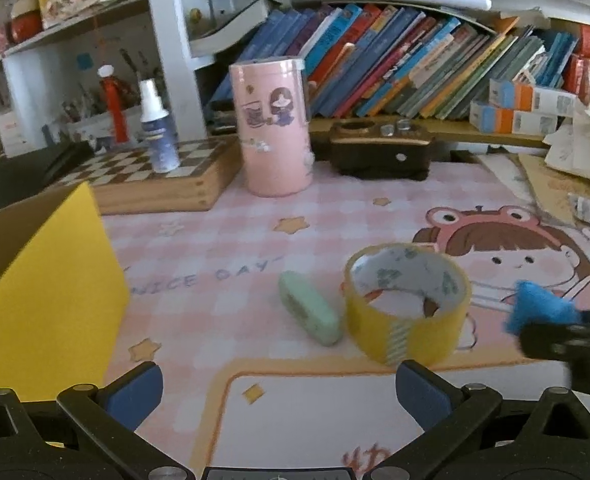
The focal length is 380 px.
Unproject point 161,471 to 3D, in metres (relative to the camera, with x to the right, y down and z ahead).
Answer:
(-0.024, 0.042, 0.057)

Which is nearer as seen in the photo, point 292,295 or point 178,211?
point 292,295

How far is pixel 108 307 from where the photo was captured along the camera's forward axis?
267mm

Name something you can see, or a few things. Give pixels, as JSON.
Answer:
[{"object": "yellow tape roll", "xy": [406, 312]}]

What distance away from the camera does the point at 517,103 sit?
18.94 inches

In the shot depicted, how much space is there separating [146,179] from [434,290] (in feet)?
1.144

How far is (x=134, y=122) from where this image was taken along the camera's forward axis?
2.256ft

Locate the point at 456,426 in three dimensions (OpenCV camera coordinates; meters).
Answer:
(0.037, 0.041, 0.072)

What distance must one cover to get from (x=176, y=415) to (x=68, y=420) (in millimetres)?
156

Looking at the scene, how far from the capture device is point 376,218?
39.2cm

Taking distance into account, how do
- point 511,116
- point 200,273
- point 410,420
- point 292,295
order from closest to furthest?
point 410,420 → point 292,295 → point 200,273 → point 511,116

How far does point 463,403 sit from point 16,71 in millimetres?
886

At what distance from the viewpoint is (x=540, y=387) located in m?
0.199

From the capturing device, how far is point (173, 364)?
0.250 meters

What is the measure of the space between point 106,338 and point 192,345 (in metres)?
0.069

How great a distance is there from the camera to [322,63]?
550 millimetres

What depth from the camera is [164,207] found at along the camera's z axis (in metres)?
0.448
